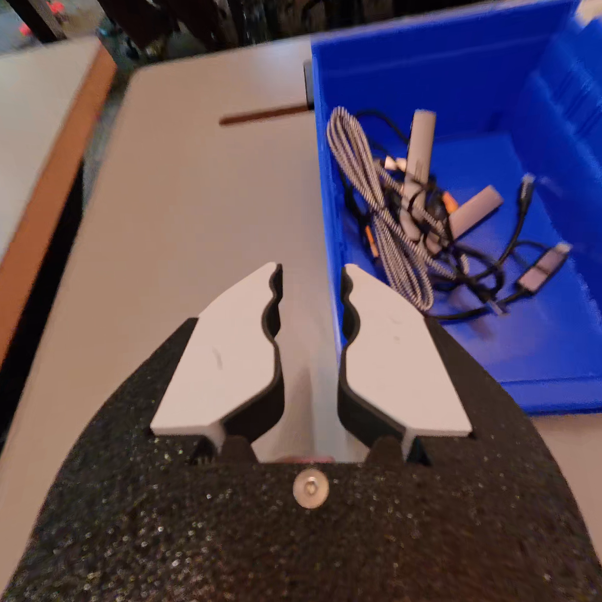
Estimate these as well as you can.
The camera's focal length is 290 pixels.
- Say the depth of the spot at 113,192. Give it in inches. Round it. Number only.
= 14
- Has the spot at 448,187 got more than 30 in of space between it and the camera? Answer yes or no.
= no
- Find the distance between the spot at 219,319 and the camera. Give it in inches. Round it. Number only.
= 4
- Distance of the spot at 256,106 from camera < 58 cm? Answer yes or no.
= yes
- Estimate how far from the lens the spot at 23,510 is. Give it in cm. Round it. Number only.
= 23
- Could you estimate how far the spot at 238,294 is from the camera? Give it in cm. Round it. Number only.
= 11
